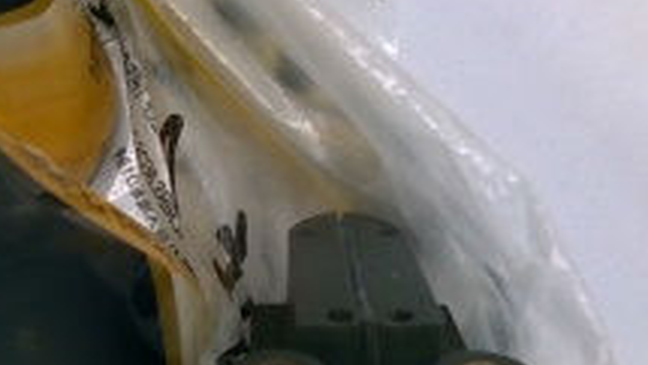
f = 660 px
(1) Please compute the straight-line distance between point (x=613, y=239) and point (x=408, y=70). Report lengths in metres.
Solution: 0.047m
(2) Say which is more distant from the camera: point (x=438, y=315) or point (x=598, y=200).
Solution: Point (x=598, y=200)
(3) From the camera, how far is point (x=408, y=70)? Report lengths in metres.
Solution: 0.121m
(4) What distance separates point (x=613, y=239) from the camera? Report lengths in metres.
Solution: 0.118m
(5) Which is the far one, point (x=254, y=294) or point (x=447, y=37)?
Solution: Point (x=447, y=37)
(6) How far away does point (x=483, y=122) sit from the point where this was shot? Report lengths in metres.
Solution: 0.129m
